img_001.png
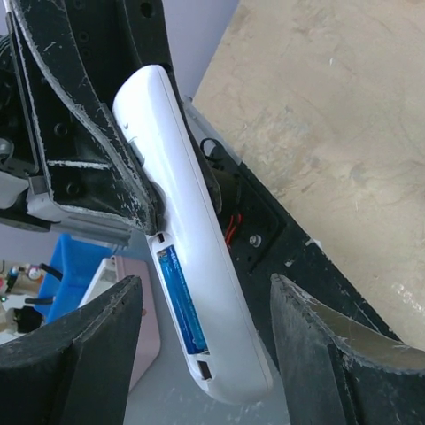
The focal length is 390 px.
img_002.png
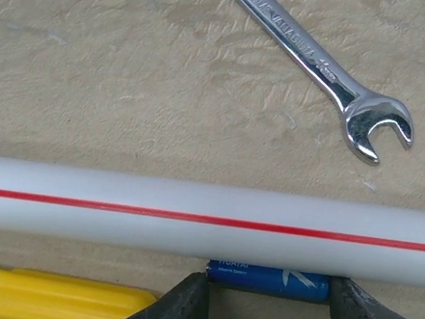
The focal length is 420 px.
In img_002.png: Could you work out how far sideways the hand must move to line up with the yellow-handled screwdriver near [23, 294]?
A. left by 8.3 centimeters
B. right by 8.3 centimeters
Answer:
A
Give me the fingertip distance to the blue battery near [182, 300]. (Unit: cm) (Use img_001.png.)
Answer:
1.2 centimeters.
